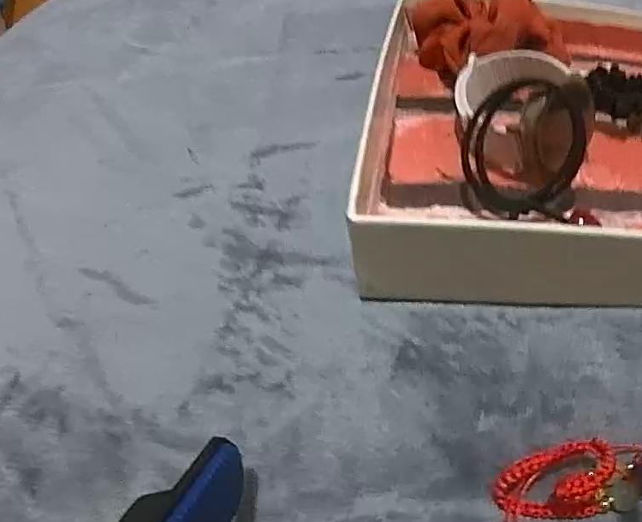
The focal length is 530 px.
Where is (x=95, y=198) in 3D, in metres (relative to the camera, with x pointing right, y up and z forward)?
(-0.109, 0.030, 0.235)

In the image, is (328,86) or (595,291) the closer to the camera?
(595,291)

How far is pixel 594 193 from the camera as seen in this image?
195mm

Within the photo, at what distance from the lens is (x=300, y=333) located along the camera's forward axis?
6.45 inches

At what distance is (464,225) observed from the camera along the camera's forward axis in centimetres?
14.1

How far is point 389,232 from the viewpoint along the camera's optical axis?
5.82 inches

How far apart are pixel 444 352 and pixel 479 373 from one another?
0.50 inches

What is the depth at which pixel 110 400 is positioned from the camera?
0.155 meters

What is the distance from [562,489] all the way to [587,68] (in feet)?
0.899

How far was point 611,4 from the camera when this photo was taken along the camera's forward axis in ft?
1.257

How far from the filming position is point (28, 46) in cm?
46.3

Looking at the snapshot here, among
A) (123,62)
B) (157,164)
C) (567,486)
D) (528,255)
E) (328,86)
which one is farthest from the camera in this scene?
(123,62)

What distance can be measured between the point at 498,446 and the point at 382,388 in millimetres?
37

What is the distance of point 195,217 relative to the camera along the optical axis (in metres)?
0.213

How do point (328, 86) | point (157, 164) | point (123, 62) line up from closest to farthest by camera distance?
point (157, 164) → point (328, 86) → point (123, 62)

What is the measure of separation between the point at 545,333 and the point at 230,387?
97 millimetres

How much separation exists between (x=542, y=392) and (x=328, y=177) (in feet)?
0.414

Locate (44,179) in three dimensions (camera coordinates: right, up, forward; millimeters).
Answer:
(-153, 45, 257)

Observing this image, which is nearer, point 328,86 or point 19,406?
point 19,406

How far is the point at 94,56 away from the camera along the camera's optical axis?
0.389 meters

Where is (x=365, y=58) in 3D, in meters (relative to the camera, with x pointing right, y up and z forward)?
(0.024, 0.125, 0.310)

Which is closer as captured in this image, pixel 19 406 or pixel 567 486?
pixel 567 486

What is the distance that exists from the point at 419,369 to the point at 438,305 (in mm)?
25
